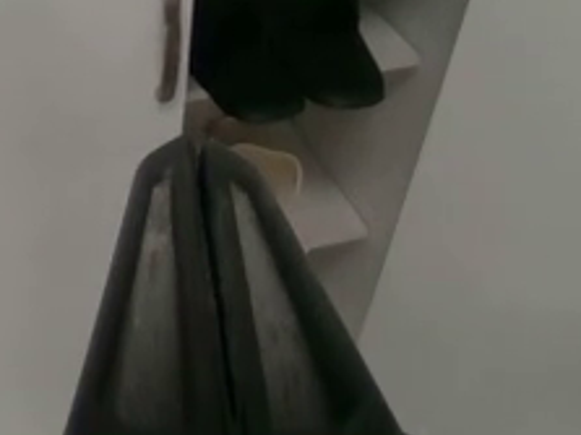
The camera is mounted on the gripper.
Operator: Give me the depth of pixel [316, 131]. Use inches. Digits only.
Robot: 33.8
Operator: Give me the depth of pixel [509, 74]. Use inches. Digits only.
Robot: 23.9
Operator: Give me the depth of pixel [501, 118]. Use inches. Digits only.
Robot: 24.8
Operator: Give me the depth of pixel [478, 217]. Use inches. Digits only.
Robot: 27.0
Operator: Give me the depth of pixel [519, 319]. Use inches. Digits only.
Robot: 28.7
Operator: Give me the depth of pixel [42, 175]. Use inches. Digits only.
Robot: 19.9
